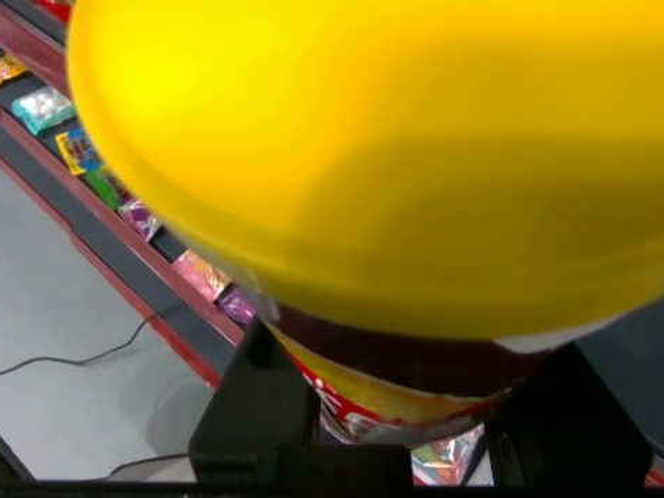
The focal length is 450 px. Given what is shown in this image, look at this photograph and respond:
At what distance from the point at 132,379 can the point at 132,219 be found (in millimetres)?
563

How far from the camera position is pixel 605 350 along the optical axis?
0.794ft

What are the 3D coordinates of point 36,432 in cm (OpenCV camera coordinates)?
(-73.9, 46.1, 119.0)

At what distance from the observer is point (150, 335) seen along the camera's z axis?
1.289 meters

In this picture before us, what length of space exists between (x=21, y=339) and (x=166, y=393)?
0.470 meters

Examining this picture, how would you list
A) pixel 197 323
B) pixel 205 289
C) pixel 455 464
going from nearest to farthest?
pixel 455 464 → pixel 205 289 → pixel 197 323

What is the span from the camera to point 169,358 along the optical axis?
1.248m

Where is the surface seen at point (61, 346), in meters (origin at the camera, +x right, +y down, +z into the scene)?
(-0.741, 0.269, 1.299)

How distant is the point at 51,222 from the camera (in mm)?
1513

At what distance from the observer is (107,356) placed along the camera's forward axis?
4.172 feet

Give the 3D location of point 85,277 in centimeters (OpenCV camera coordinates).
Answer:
(-73.1, 8.5, 140.2)

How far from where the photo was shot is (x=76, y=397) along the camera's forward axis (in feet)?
4.011

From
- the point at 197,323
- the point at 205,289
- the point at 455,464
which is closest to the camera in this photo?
the point at 455,464

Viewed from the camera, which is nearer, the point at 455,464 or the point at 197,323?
the point at 455,464

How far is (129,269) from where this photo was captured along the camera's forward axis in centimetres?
130.1

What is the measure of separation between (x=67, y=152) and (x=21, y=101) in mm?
249

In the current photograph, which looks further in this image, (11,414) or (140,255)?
(11,414)

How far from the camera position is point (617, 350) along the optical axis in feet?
0.795

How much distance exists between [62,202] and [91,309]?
0.367 metres

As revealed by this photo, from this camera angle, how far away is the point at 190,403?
1183mm

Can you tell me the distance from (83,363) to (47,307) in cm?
22.4

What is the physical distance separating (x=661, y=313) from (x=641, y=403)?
0.062m

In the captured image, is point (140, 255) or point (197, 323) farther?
point (197, 323)
